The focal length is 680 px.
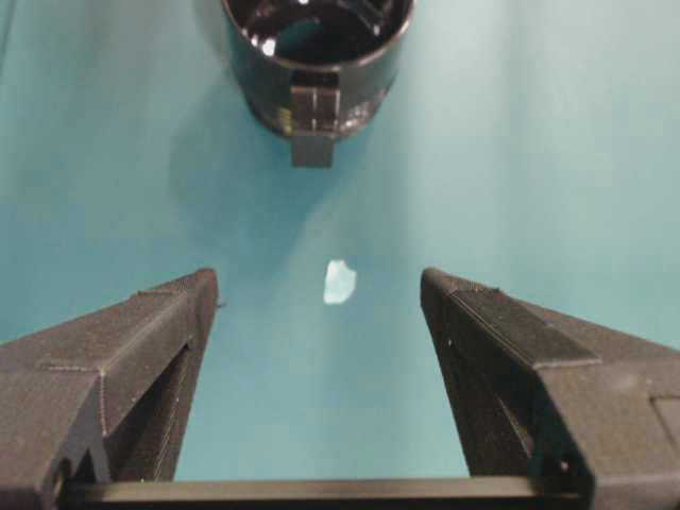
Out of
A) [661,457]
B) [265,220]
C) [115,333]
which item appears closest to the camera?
[661,457]

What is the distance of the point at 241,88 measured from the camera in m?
0.30

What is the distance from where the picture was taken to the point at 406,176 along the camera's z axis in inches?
11.77

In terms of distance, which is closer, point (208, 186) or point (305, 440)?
point (305, 440)

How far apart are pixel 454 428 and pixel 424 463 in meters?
0.02

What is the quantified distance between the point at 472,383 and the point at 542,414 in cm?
3.8

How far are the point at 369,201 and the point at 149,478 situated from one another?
0.19 metres

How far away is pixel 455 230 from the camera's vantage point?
0.29m

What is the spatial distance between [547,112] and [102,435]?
271 mm

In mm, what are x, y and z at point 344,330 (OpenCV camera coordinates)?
(7, 33, 276)

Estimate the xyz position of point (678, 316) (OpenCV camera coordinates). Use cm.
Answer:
(14.9, 2.8, 28.5)

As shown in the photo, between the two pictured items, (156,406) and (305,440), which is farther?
(305,440)

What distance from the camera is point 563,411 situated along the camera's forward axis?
9.2 centimetres

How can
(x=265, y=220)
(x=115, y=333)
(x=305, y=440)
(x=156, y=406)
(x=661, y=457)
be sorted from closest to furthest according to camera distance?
1. (x=661, y=457)
2. (x=115, y=333)
3. (x=156, y=406)
4. (x=305, y=440)
5. (x=265, y=220)

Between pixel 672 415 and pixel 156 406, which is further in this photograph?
pixel 156 406

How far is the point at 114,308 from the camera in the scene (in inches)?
4.92

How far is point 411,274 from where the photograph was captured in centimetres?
28.5

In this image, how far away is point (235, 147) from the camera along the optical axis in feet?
0.98

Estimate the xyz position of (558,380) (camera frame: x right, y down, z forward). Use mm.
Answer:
(32, 18, 95)

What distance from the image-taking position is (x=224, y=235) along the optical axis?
0.940ft

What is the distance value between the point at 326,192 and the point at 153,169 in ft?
0.25

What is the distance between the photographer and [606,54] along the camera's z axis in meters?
0.32

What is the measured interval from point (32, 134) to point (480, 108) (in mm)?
202
